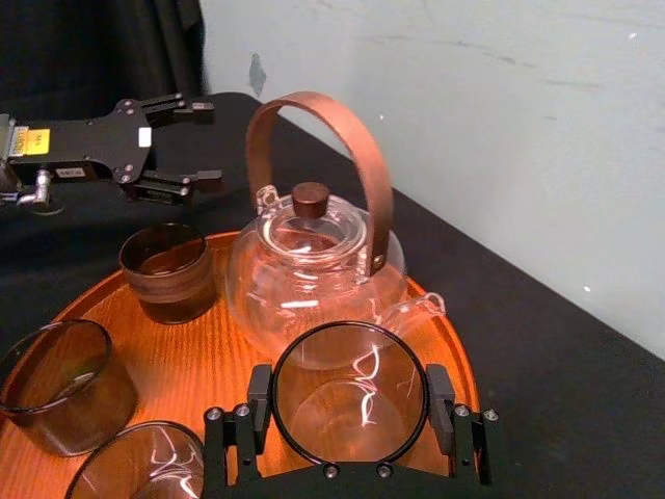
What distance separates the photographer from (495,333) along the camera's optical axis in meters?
0.345

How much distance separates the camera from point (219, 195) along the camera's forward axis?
51.5cm

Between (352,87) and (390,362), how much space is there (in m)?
0.442

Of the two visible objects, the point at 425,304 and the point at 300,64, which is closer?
the point at 425,304

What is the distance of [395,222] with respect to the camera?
0.471m

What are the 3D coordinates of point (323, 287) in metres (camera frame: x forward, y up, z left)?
(0.276, -0.021, 0.008)

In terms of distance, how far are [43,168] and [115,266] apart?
0.131 m

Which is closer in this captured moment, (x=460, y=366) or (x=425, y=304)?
(x=425, y=304)

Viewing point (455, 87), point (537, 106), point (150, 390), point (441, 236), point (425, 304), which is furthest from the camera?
point (441, 236)

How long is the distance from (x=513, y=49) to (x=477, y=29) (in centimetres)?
4.2

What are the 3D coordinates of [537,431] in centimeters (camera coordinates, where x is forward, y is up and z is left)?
(27.8, -12.1, -13.9)

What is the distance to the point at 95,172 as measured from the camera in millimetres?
318

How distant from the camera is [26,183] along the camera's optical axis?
0.312 metres

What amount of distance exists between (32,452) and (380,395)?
0.231m

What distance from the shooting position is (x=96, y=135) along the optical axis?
0.319 metres

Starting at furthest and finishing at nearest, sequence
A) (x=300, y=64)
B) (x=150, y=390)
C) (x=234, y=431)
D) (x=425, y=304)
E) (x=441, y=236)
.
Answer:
(x=300, y=64)
(x=441, y=236)
(x=150, y=390)
(x=425, y=304)
(x=234, y=431)

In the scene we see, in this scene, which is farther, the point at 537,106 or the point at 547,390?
the point at 537,106

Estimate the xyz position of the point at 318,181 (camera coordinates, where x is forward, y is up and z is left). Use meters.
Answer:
(0.545, 0.099, 0.022)

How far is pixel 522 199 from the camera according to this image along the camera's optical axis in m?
0.386

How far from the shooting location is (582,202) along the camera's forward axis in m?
0.340

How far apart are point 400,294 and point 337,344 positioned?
112 millimetres

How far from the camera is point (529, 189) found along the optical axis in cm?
37.7

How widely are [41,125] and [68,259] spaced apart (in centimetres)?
15.5
